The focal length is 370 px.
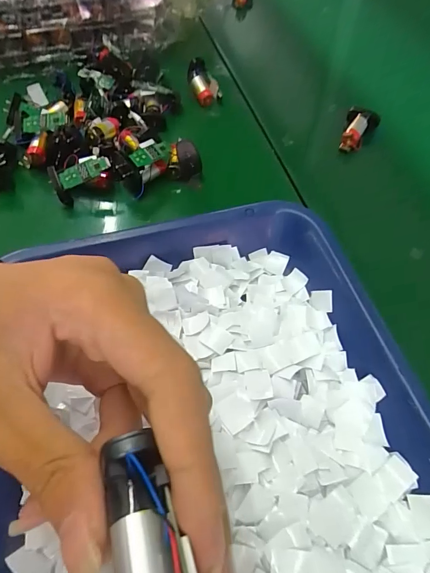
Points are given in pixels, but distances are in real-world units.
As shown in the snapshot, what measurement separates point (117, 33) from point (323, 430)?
0.481 metres

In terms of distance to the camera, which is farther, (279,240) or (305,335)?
(279,240)

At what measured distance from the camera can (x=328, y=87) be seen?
1171 millimetres

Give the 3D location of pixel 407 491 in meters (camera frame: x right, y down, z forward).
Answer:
(0.102, 0.109, 0.195)

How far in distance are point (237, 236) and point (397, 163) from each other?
1474mm

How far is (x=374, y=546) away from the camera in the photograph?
0.186 meters

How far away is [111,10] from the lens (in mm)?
424

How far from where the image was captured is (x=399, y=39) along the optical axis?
102.6 centimetres

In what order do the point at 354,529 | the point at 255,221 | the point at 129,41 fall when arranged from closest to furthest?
the point at 354,529 → the point at 255,221 → the point at 129,41

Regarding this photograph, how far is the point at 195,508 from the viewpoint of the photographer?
8.8cm

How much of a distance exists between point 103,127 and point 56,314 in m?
0.281

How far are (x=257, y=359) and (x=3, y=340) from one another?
153 mm

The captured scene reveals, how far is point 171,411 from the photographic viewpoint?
9.4 centimetres

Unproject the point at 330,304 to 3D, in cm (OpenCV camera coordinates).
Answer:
(8.0, 1.3, 25.4)

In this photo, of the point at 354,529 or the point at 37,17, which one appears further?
the point at 37,17

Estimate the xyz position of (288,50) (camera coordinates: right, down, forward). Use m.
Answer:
(0.216, -0.692, 1.075)

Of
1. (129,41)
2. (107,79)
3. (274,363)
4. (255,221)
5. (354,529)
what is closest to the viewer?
(354,529)

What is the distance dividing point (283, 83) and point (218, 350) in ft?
3.843

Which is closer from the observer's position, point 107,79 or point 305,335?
point 305,335

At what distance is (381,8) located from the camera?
93.0cm

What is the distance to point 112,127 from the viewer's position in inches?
13.35

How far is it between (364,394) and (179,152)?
0.800ft

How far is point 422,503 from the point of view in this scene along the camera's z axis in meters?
0.191
